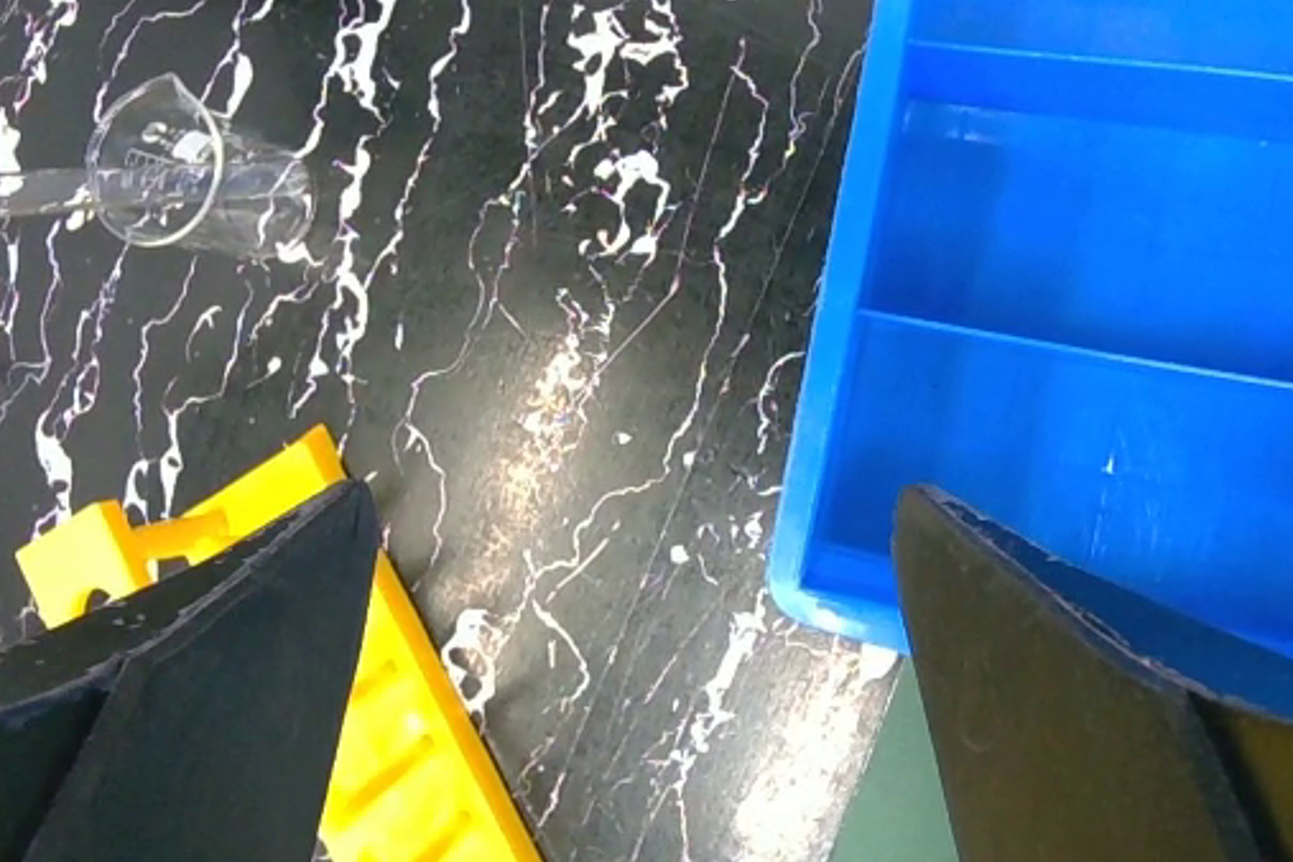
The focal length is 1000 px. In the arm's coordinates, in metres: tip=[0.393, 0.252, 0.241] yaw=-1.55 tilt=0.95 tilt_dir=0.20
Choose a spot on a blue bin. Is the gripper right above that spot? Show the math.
Blue bin: pixel (1133, 299)
Spot straight below the gripper: (795, 459)
Gap right in the image ≈ 0.116 m
Gap up in the image ≈ 0.054 m
Image right, in the arm's axes = (cos(yaw), sin(yaw)) = (cos(-1.55), sin(-1.55)) = (0.021, -1.000)
Image up, in the arm's axes = (-sin(yaw), cos(yaw)) = (1.000, 0.021)
Move = gap right · image right + gap up · image up = 0.116 · (0.021, -1.000) + 0.054 · (1.000, 0.021) = (0.056, -0.115) m
Target = tip + move = (0.393, 0.252) + (0.056, -0.115) = (0.449, 0.137) m
Length of the move = √(0.056² + (-0.115)²) = 0.128 m
Lined up (within 0.02 m)? 0.128 ≥ 0.02, so no
